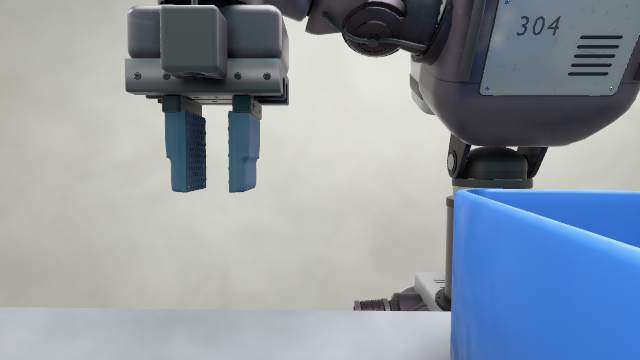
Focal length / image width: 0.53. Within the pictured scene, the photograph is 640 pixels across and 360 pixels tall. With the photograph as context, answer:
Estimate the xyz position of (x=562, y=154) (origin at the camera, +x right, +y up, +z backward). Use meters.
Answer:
(1.037, 0.109, -1.492)

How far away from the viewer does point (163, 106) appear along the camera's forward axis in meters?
0.22

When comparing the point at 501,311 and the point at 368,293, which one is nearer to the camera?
the point at 501,311

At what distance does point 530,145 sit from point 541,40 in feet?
0.56

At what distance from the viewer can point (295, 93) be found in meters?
1.49

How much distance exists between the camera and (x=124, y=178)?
1522mm

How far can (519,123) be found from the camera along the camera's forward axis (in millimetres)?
541

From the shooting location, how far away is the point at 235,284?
5.060ft

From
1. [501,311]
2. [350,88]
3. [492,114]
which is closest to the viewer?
[501,311]

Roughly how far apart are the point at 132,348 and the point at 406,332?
210 millimetres

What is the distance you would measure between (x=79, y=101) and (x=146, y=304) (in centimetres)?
93.2

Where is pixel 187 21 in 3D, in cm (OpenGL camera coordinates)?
(-7.1, 8.5, -18.8)

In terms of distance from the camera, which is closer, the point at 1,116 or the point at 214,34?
the point at 214,34

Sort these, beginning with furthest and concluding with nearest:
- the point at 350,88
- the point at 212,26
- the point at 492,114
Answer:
the point at 350,88 → the point at 492,114 → the point at 212,26

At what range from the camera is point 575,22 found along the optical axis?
1.529 ft

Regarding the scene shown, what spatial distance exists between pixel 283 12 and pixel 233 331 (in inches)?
16.63

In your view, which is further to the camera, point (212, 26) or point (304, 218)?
point (304, 218)

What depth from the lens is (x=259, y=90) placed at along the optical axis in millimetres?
211

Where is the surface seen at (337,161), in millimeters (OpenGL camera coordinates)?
(76, 80, -1506)

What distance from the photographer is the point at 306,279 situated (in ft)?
5.04

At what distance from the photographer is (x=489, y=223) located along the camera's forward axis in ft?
0.53

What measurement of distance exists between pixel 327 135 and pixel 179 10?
4.333 ft

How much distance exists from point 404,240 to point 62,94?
5.275 ft
